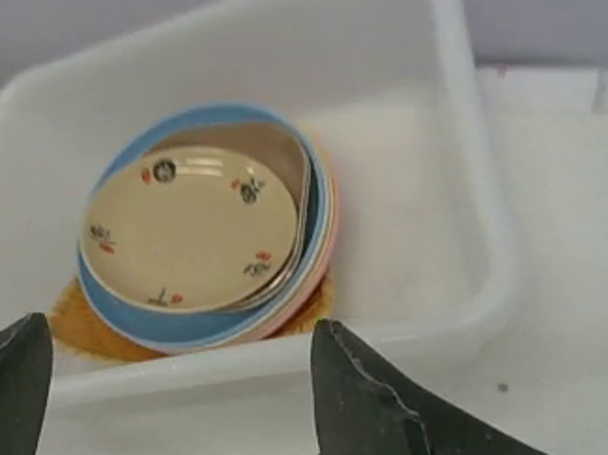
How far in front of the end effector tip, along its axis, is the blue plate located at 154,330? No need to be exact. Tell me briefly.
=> Around 19 centimetres to go.
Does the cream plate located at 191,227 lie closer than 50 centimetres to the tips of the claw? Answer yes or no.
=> yes
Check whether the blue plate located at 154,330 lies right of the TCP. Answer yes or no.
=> no
